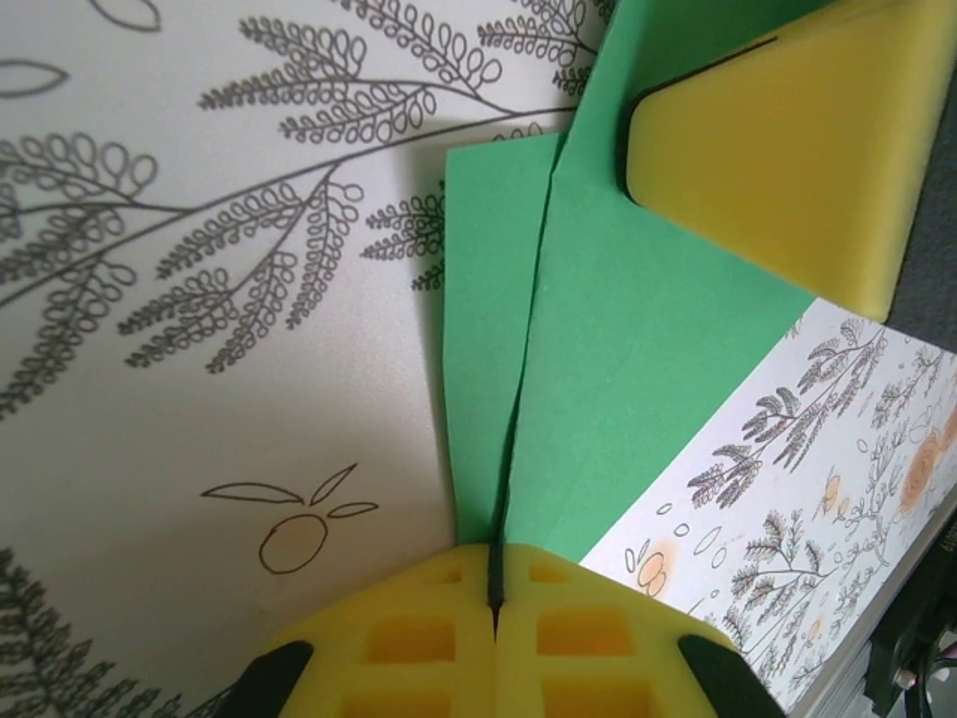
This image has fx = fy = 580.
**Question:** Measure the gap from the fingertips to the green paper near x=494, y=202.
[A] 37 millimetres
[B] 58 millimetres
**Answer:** [B]

